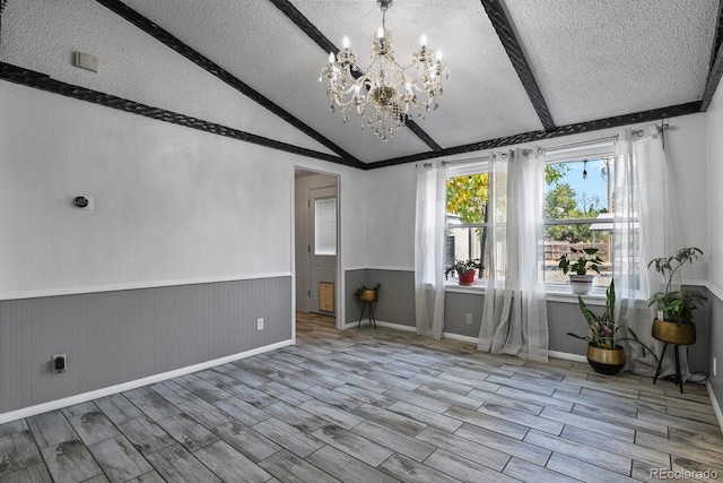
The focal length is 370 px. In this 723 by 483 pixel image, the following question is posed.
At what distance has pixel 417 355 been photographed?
4.07 metres

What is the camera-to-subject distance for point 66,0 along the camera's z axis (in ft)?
9.12

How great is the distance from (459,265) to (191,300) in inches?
124

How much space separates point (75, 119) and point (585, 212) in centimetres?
477

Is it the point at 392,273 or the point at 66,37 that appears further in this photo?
the point at 392,273

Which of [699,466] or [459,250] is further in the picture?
[459,250]

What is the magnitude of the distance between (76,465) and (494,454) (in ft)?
7.85

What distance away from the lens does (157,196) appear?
3342 millimetres

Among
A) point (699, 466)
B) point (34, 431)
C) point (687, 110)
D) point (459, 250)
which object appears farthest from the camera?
point (459, 250)

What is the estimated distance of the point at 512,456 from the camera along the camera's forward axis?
2.17 m

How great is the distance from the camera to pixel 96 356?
9.82 feet

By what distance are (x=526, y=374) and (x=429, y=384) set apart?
3.22 feet

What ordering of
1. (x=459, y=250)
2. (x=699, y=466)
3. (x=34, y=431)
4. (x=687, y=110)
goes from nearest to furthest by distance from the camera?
(x=699, y=466) < (x=34, y=431) < (x=687, y=110) < (x=459, y=250)

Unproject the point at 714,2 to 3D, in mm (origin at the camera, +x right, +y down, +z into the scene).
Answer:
(2147, -1450, 2268)

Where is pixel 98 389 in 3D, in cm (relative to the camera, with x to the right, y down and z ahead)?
(-210, 118, 298)

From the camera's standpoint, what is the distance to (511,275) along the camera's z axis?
162 inches

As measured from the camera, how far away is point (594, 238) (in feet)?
12.8

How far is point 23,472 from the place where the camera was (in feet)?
6.68

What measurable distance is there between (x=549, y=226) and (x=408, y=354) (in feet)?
6.93

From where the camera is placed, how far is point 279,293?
4398mm

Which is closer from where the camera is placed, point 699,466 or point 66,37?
point 699,466

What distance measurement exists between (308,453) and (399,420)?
0.70m

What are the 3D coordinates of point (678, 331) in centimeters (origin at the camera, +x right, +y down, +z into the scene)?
(253, 72, 297)
